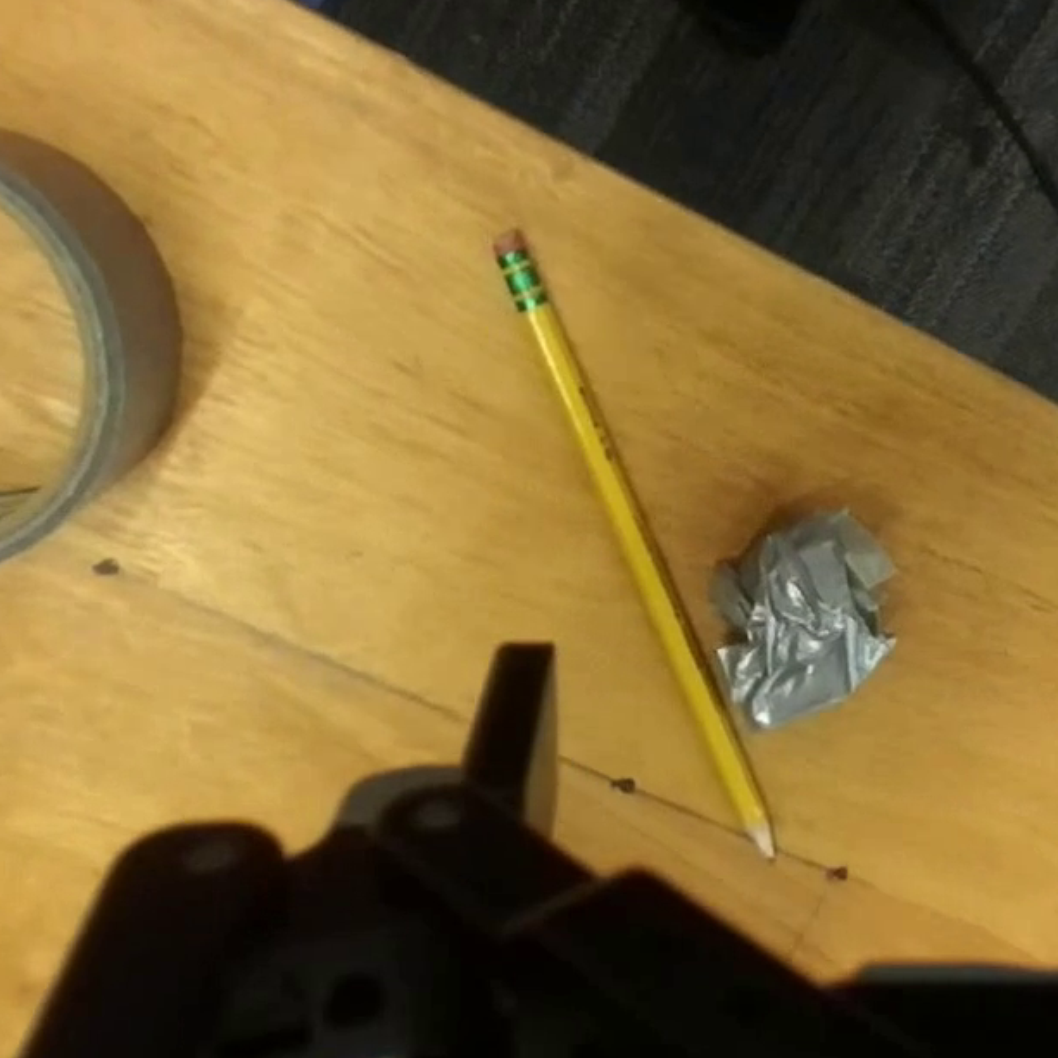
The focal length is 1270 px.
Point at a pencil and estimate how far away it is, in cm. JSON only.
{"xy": [642, 549], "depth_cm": 32.3}
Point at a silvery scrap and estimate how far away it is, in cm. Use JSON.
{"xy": [808, 617], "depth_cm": 31.7}
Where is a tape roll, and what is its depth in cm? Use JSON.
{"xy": [135, 301], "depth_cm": 27.0}
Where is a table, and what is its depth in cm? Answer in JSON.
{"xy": [290, 439], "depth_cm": 31.2}
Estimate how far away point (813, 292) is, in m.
0.32
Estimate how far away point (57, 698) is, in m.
0.32
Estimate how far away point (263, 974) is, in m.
0.10
